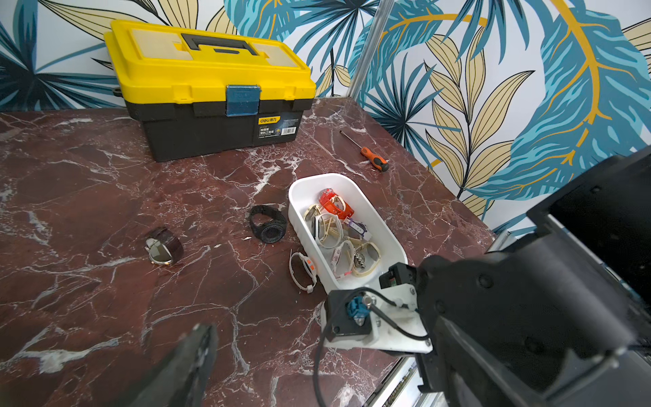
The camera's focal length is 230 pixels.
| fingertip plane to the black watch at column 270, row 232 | 27.6 centimetres |
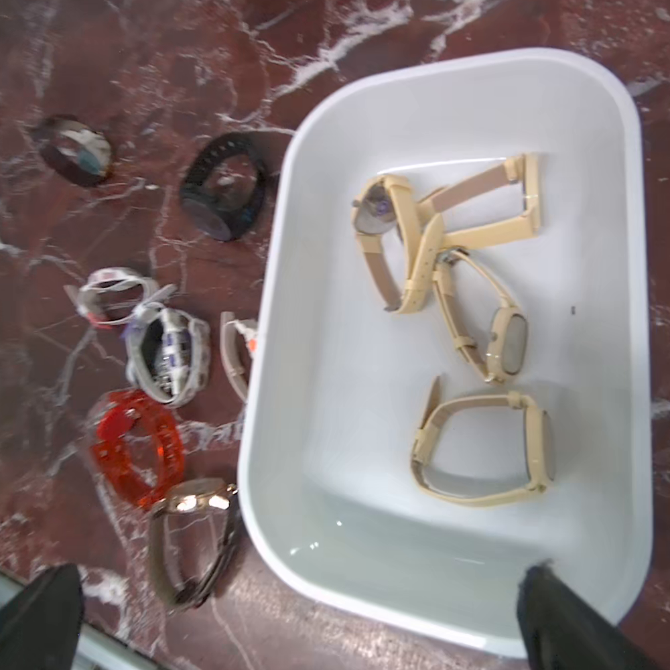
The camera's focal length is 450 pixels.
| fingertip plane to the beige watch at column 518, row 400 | 12.2 centimetres |
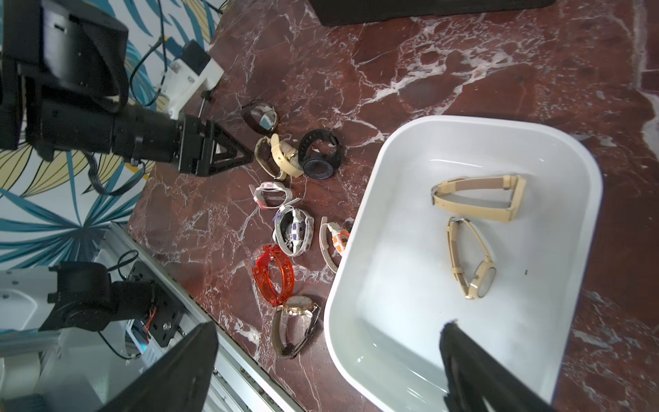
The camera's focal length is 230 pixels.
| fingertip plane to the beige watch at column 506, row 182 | 14.9 centimetres |
